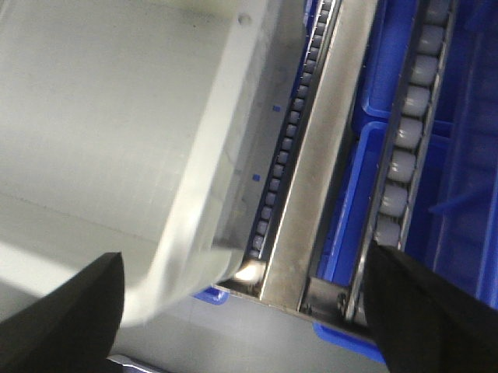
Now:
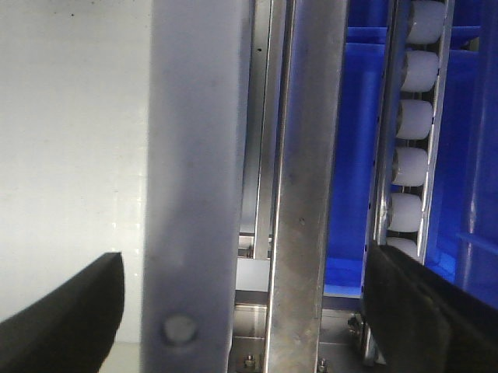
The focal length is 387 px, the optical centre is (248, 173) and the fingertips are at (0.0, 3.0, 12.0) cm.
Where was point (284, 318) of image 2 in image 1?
[284, 248]
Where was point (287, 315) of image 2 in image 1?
[287, 246]
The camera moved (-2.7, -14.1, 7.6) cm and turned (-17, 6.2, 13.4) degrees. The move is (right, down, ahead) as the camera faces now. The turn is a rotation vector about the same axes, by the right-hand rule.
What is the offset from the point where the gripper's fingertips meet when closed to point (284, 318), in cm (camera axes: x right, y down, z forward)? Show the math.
Same point in image 1: (284, 248)
Lens distortion: small
Corrected for the turn = (284, 248) rotated by (17, -6.2, -13.4) degrees = (245, 128)
Parallax in y = 128 − 318 = -190 px
Pixels from centre = 128 − 173 = -45 px
Depth = (focal length × move down − pixels from centre × move ahead) / parallax = (387 × (-14.1) − (-45) × 7.6) / (-190) = (-5456.7 − (-342)) / (-190) = -5114.7 / (-190) = 26.9 cm
Right of the camera = (x − centre x) × depth / focal length = (284 − 248) × 26.9 / 387 = 2.5 cm
Down from the camera = (y − centre y) × depth / focal length = (318 − 173) × 26.9 / 387 = 10.1 cm
Offset = (right, down, depth) − fingertips = (2.5, 10.1, 26.9) − (0.0, 3.0, 12.0) = (2.5, 7.1, 14.9) cm
Would the fingertips close on that exact spot? no
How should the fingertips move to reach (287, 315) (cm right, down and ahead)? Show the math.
Same point in image 1: (287, 246)
Lens distortion: small
Corrected for the turn = (287, 246) rotated by (17, -6.2, -13.4) degrees = (247, 125)
Parallax in y = 125 − 315 = -190 px
Pixels from centre = 125 − 173 = -48 px
Depth = (focal length × move down − pixels from centre × move ahead) / parallax = (387 × (-14.1) − (-48) × 7.6) / (-190) = (-5456.7 − (-364.8)) / (-190) = -5091.9 / (-190) = 26.8 cm
Right of the camera = (x − centre x) × depth / focal length = (287 − 248) × 26.8 / 387 = 2.7 cm
Down from the camera = (y − centre y) × depth / focal length = (315 − 173) × 26.8 / 387 = 9.8 cm
Offset = (right, down, depth) − fingertips = (2.7, 9.8, 26.8) − (0.0, 3.0, 12.0) = (2.7, 6.8, 14.8) cm
Would the fingertips close on that exact spot? no
